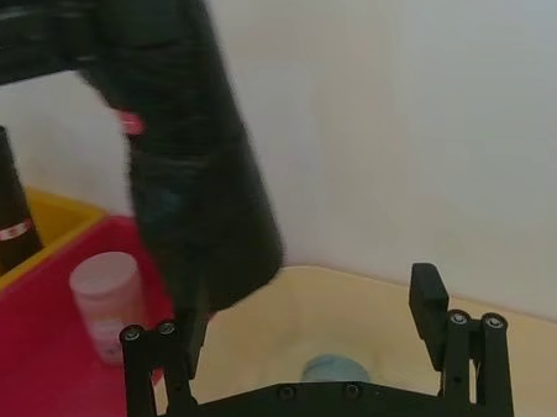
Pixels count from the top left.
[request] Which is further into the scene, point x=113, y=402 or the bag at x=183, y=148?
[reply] Point x=113, y=402.
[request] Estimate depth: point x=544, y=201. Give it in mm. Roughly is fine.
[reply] 287 mm.
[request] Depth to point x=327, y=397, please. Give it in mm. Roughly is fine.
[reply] 110 mm.
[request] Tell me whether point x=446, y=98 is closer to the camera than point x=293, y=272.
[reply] Yes.
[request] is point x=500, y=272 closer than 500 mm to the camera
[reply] Yes.
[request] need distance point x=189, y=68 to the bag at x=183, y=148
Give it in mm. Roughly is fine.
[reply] 29 mm.
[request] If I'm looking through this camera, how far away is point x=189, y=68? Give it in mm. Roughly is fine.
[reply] 158 mm.
